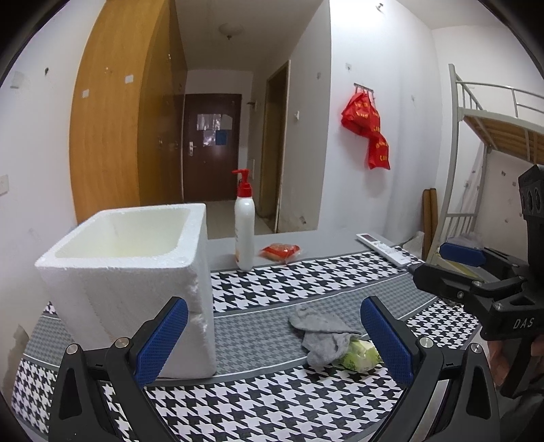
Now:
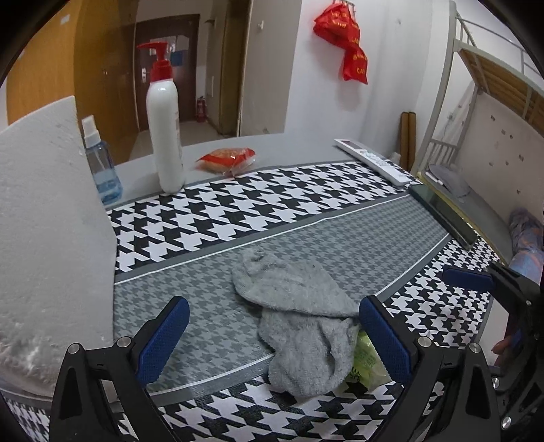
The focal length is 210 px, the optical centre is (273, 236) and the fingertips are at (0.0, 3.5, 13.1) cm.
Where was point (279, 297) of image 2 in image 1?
[314, 326]
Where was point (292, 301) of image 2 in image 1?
[320, 327]
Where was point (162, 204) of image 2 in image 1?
[240, 277]
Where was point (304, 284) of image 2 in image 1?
[327, 321]
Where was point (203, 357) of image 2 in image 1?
[271, 355]
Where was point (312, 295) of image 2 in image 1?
[330, 325]
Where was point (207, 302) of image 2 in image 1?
[274, 330]
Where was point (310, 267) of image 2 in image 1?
[331, 316]
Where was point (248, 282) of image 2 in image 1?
[298, 320]
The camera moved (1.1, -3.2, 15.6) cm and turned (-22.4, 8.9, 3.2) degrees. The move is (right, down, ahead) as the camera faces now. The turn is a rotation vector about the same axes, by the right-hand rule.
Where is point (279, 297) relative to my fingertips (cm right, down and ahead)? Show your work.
Same point in image 1: (314, 326)
Lens distortion: too large to triangulate
Depth by eye ≈ 13.7 cm
Right of the camera = (x - centre x) * depth / focal length = (279 - 273) * 13.7 / 210 = 0.4 cm
Down from the camera = (y - centre y) * depth / focal length = (297 - 236) * 13.7 / 210 = 4.0 cm
Offset = (right, down, depth) - fingertips = (0.4, 4.0, 13.7) - (0.0, 3.5, 13.1) = (0.4, 0.5, 0.6) cm
Would the fingertips close on that exact spot? yes
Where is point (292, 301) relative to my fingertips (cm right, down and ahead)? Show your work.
Same point in image 1: (320, 327)
Lens distortion: too large to triangulate
Depth by eye ≈ 13.3 cm
Right of the camera ≈ 1.2 cm
Down from the camera ≈ 4.3 cm
Offset = (right, down, depth) - fingertips = (1.2, 4.3, 13.3) - (0.0, 3.5, 13.1) = (1.2, 0.8, 0.2) cm
Would the fingertips close on that exact spot? yes
